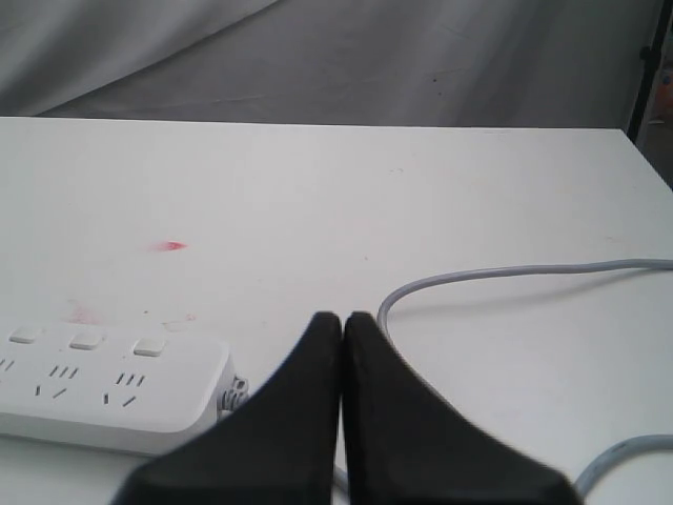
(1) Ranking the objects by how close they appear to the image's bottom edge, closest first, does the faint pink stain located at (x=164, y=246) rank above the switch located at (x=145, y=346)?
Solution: no
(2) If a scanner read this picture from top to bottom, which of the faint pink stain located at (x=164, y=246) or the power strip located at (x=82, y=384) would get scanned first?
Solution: the faint pink stain
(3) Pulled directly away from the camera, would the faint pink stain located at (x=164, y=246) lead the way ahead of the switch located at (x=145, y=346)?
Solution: yes
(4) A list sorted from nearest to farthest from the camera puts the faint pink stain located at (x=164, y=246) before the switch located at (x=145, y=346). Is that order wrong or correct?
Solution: wrong
